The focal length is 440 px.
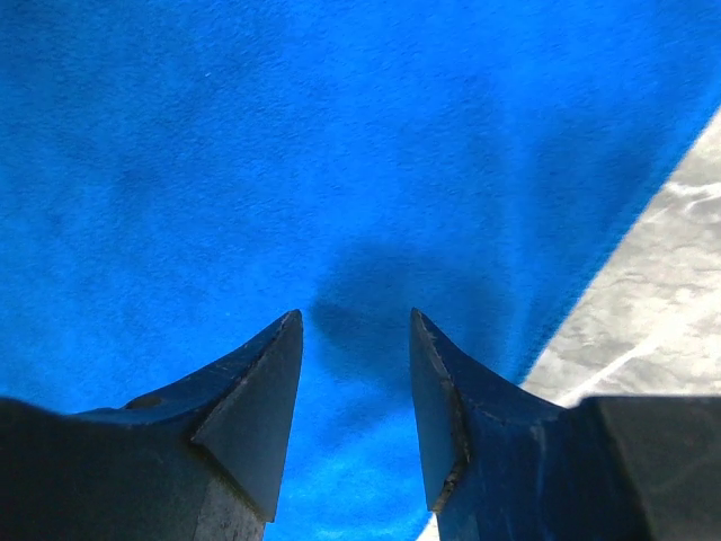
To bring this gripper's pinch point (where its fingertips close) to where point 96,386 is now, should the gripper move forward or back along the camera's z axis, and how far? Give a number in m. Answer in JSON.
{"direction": "forward", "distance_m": 0.034}

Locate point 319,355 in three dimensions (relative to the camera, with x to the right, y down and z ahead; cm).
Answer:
(-1.9, 3.3, 16.6)

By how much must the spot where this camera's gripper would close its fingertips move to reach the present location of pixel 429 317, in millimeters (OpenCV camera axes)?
(27, -1, 7)

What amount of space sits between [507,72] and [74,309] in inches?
6.94

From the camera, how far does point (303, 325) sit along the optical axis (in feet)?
0.532

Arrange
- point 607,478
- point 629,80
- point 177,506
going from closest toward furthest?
point 607,478 < point 177,506 < point 629,80

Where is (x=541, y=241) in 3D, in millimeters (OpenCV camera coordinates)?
(56, -9, 143)

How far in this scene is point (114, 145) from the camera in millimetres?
147

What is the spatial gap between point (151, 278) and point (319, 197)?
2.80 inches

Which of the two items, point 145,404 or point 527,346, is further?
point 527,346

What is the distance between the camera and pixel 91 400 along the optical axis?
0.186 meters

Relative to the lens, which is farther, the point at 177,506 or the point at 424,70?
the point at 424,70

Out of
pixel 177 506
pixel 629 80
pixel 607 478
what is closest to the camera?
pixel 607 478

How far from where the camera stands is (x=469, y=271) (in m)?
0.149

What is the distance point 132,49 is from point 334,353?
0.120 meters

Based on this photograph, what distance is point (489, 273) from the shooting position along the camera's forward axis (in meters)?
0.148

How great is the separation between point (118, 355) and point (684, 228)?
8.27 inches

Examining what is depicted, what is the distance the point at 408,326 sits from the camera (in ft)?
0.519

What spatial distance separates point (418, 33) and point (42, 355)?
0.188 m

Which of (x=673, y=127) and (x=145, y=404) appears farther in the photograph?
(x=673, y=127)

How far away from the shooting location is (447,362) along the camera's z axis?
99 mm

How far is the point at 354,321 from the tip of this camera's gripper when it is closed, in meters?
0.011

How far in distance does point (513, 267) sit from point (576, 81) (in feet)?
0.192

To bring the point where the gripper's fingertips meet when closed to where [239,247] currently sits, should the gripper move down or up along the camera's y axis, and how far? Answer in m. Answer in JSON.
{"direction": "up", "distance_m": 0.026}

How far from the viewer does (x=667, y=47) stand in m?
0.120

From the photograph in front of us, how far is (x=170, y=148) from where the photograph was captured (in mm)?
145

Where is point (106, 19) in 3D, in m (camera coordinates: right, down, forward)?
(-0.080, -0.076, 0.134)
